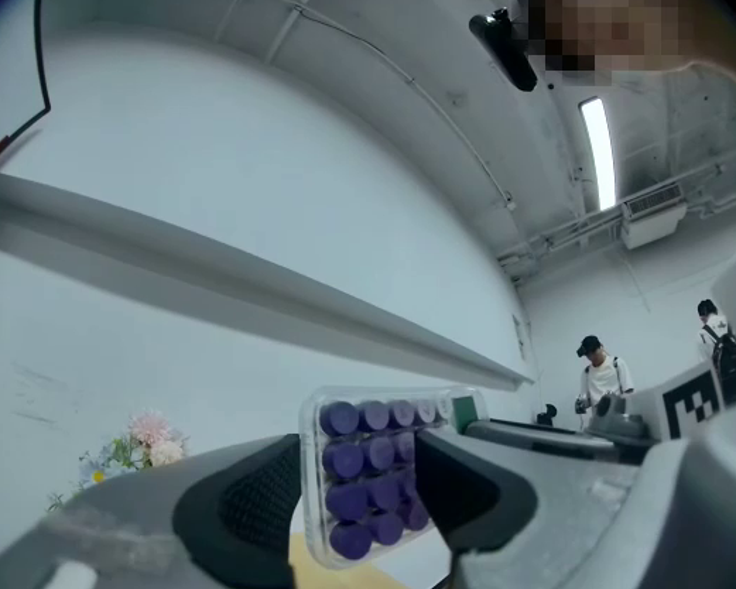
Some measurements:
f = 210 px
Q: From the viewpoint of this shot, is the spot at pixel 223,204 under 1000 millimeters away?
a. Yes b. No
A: a
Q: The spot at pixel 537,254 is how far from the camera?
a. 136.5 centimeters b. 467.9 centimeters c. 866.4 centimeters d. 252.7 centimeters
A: d
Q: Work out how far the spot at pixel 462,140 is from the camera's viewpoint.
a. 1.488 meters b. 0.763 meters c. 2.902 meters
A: a
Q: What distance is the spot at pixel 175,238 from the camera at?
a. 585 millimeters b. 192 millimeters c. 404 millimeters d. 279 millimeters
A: c
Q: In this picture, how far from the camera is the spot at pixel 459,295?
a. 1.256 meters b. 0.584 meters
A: a
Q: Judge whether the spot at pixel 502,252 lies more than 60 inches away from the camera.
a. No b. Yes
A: b
